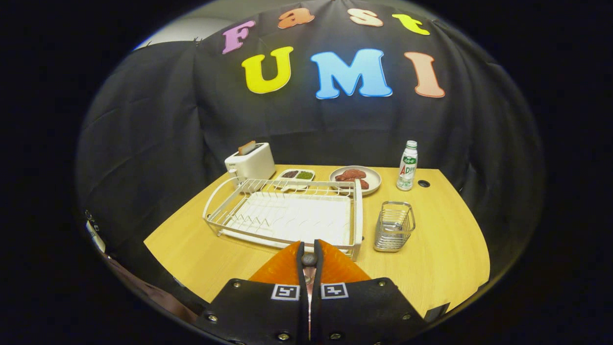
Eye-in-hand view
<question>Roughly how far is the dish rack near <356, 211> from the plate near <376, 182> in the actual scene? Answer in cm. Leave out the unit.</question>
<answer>31.5</answer>
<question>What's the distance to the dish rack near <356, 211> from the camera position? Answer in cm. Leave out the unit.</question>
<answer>30.6</answer>
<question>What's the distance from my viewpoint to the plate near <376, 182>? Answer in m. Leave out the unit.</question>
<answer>0.570</answer>
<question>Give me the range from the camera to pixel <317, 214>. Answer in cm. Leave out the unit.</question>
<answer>45.9</answer>
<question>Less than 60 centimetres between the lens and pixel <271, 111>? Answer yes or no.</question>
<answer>no</answer>
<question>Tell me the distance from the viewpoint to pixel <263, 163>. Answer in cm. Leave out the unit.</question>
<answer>68.2</answer>
